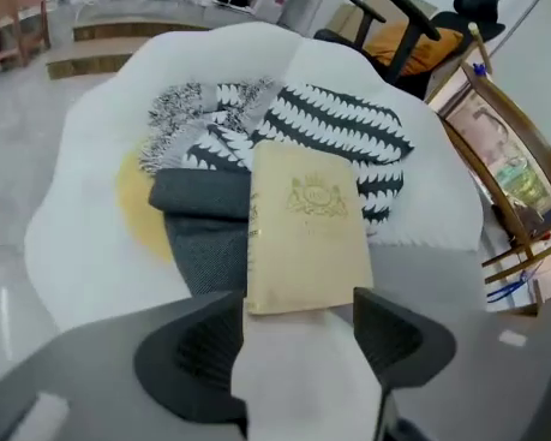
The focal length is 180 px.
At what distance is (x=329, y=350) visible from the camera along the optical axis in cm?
19.4

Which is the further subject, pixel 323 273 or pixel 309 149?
pixel 309 149

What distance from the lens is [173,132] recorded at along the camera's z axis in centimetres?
26.9

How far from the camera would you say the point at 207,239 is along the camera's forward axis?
22.6 centimetres

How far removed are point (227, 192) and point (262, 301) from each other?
0.15 metres

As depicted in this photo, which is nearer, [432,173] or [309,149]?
[309,149]

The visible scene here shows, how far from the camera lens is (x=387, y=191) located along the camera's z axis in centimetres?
29.0

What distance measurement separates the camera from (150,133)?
26.3 cm

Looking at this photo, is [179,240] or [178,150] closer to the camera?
[179,240]

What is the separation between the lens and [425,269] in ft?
0.89

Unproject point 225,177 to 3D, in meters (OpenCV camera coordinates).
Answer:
(-0.075, -0.063, 0.260)

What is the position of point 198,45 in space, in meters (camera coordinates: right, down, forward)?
(-0.188, -0.384, 0.286)

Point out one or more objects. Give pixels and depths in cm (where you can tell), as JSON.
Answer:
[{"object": "white sofa", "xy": [89, 176]}, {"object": "cream book", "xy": [305, 242], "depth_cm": 21.5}, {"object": "dark grey cloth", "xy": [203, 218], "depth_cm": 23.3}]

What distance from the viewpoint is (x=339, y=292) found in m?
0.19

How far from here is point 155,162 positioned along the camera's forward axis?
245 millimetres

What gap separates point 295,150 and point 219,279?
0.621 ft

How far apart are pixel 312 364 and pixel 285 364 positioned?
0.03 metres

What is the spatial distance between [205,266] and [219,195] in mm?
96
